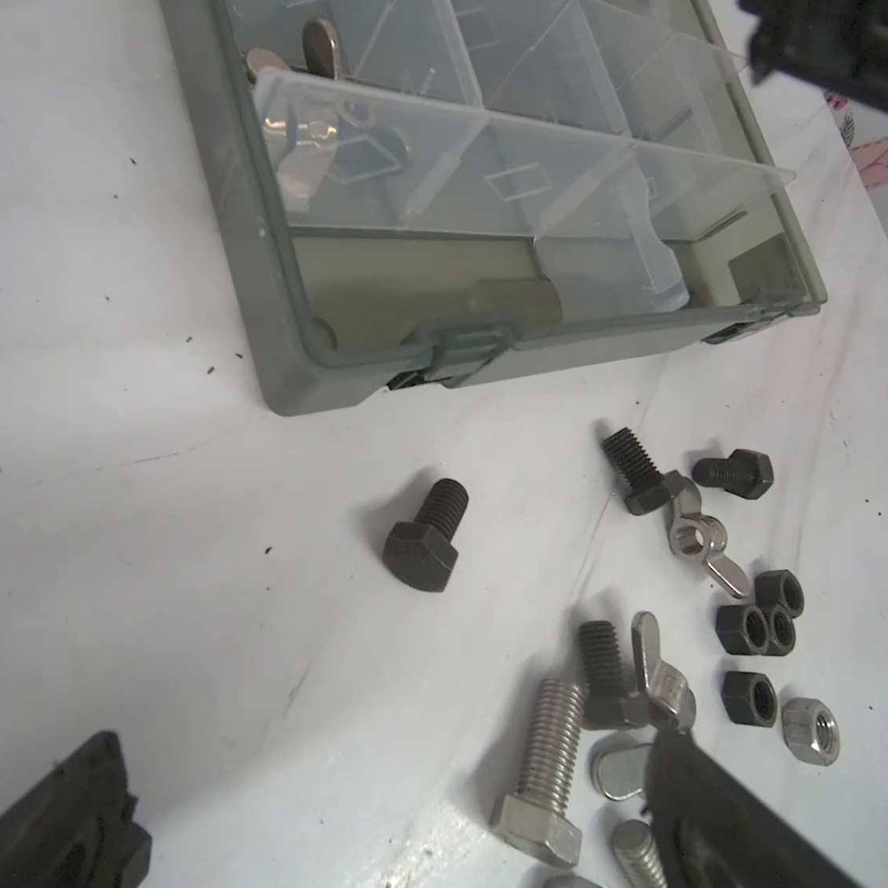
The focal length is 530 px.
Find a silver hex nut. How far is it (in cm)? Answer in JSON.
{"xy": [809, 730], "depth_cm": 24.3}
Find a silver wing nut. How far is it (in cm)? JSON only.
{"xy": [700, 542], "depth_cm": 24.0}
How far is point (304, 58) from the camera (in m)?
0.197
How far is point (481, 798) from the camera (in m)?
0.169
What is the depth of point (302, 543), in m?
0.162
